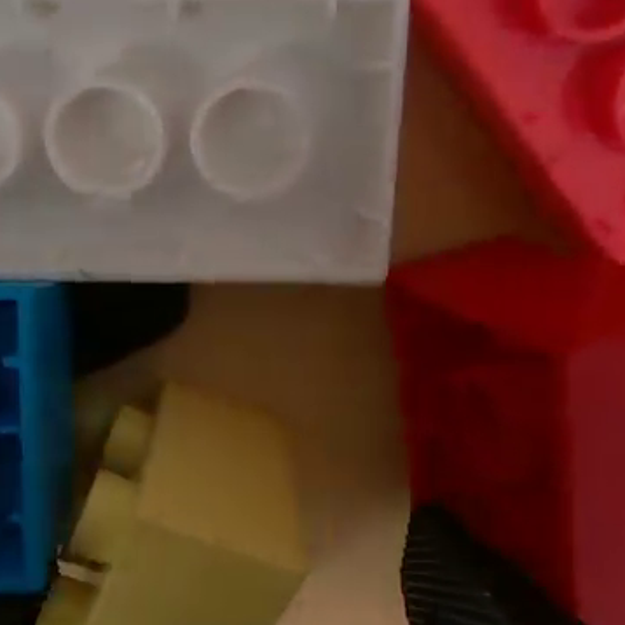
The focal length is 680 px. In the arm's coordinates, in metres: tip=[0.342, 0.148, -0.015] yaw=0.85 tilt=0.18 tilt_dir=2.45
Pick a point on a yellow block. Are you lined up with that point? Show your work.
Yellow block: at (196, 557)
Going straight down, the gripper lands at: (233, 547)
Gap right in the picture ≈ -0.004 m
Gap up in the picture ≈ 0.015 m
Picture right, in the arm's axes = (cos(yaw), sin(yaw)) = (cos(0.85), sin(0.85)) = (0.660, 0.751)
Picture up, in the arm's axes = (-sin(yaw), cos(yaw)) = (-0.751, 0.660)
Move = gap right × picture right + gap up × picture up = -0.004 × (0.660, 0.751) + 0.015 × (-0.751, 0.660) = (-0.014, 0.007) m
New position = tip + move = (0.342, 0.148) + (-0.014, 0.007) = (0.328, 0.155) m
Length of the move = √((-0.014)² + 0.007²) = 0.016 m
Lined up (within 0.02 m)? 0.016 < 0.02, so yes
